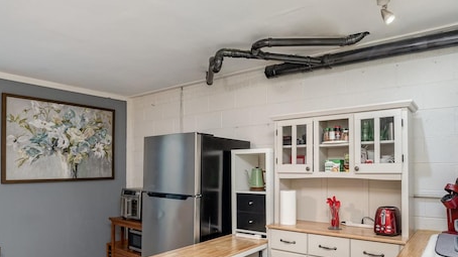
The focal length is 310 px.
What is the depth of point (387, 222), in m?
2.176
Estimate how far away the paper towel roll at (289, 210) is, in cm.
260.2
